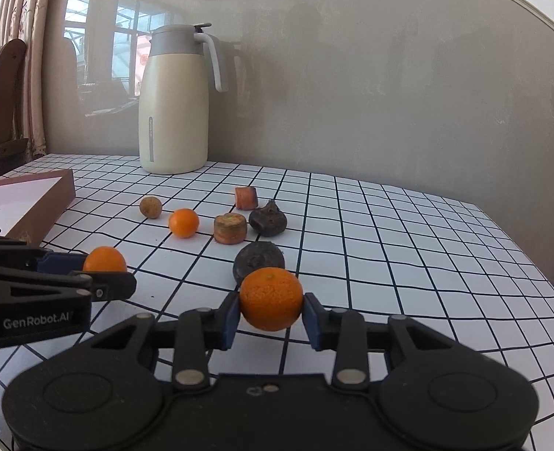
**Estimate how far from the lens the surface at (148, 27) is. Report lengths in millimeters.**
454 millimeters

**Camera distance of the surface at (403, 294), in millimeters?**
228 millimeters

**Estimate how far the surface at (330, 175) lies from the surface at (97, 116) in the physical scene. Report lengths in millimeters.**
607 millimeters

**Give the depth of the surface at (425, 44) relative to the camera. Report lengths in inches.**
15.7 inches

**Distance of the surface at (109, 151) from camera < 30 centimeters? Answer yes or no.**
No

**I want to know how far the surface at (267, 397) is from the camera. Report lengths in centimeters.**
5.0 centimeters

